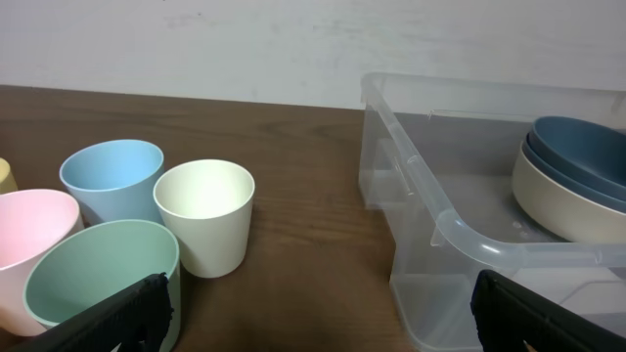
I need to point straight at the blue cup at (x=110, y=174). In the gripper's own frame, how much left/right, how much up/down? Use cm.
left by 19.2; down by 5.6
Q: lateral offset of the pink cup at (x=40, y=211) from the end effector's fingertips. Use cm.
left by 20.5
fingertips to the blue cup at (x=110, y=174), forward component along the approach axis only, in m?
0.194
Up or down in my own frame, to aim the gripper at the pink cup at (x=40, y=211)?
down
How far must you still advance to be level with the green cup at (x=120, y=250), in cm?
10.4
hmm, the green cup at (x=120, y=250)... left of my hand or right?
left
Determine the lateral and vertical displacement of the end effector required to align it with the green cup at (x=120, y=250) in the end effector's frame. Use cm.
left by 13.6; down by 7.2
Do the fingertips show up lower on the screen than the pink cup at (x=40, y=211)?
yes
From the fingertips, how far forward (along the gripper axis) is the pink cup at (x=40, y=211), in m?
0.129
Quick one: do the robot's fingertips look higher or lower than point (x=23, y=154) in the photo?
lower
